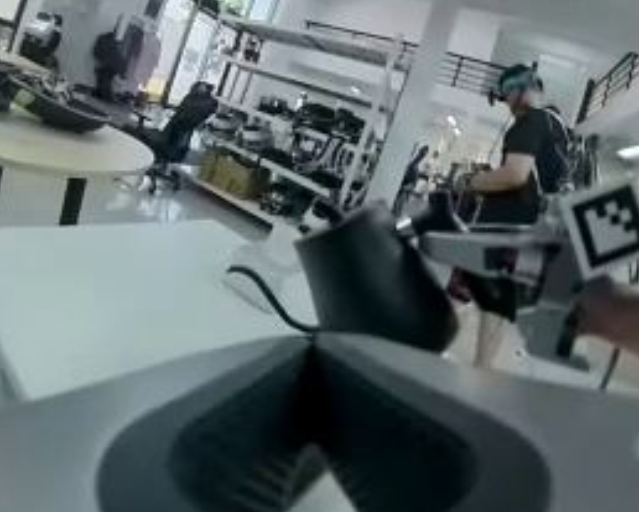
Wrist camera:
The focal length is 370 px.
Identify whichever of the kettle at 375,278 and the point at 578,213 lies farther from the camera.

The kettle at 375,278

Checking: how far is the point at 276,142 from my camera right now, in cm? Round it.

335 centimeters

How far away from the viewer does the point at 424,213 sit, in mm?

346 millimeters

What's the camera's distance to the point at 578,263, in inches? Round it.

10 inches

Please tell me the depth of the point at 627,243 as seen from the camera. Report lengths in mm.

241 millimeters

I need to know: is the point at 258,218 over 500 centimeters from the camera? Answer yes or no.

No

